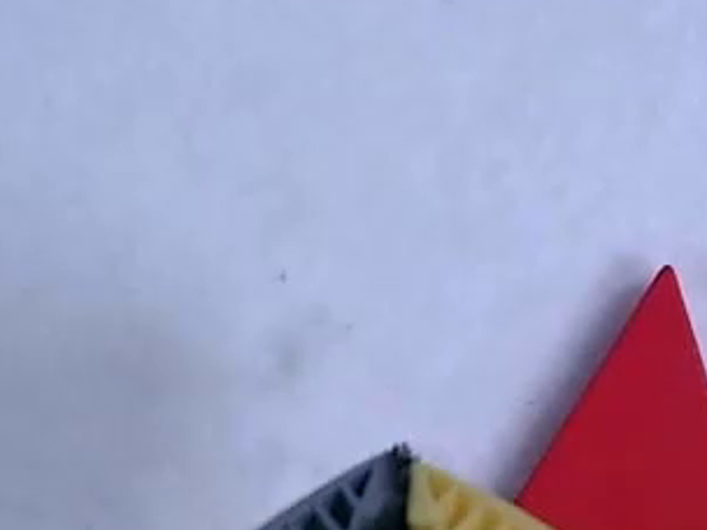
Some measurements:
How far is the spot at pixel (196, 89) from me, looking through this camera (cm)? 17.8 cm
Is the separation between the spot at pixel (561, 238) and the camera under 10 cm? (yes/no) no
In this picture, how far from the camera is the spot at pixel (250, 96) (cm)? 17.8 cm
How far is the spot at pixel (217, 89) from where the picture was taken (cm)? 17.8 cm
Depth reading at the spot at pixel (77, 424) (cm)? 16.5 cm
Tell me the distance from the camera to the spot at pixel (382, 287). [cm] 17.2 cm
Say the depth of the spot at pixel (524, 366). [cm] 17.0 cm
